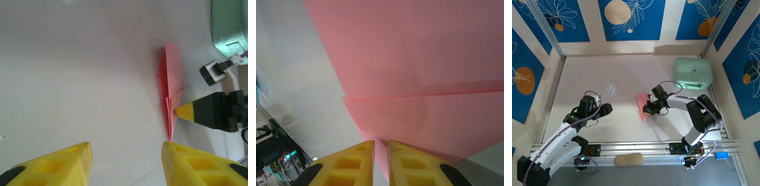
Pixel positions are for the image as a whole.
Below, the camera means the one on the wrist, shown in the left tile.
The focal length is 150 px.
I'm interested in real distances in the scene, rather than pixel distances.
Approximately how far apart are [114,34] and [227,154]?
1.677 feet

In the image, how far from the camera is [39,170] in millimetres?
64

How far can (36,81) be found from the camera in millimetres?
172

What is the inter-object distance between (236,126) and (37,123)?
0.938ft

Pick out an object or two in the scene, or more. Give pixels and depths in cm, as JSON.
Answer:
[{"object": "plane", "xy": [172, 77], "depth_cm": 32.3}]

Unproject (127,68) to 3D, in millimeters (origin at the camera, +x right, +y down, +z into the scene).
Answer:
(4, -41, 254)

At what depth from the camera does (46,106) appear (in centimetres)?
17.6

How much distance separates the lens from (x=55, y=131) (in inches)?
7.07

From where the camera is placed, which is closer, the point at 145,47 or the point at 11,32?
the point at 11,32

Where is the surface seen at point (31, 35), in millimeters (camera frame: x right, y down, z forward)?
(-106, -65, 172)

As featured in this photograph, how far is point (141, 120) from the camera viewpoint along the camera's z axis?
0.27m

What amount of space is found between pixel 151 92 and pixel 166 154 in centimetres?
20.8

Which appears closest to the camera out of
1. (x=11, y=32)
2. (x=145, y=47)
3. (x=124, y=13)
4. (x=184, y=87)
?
(x=11, y=32)

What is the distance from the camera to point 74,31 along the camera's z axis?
0.667ft

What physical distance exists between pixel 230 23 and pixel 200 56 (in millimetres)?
146

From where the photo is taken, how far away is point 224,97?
256 mm

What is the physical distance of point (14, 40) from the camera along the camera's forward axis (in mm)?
162

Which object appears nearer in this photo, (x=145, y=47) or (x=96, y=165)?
(x=96, y=165)
